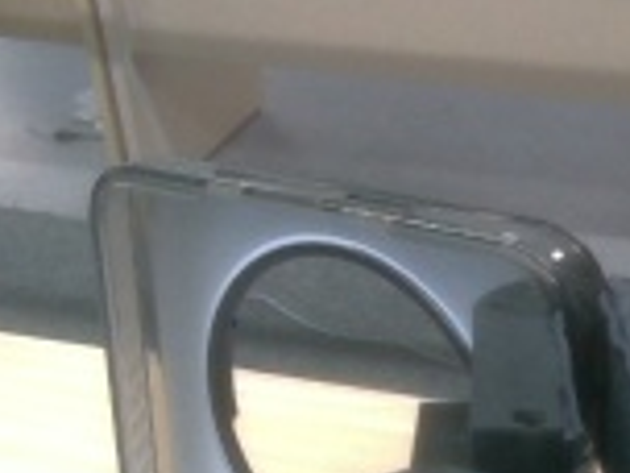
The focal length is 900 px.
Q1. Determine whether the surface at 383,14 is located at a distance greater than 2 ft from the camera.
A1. Yep

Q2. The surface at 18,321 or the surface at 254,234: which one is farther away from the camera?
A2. the surface at 18,321

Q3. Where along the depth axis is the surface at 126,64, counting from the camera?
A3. It's 5.8 ft away.

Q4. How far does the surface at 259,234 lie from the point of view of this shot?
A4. It's roughly 0.5 ft from the lens.

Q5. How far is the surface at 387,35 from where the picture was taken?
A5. Depth: 5.2 ft.

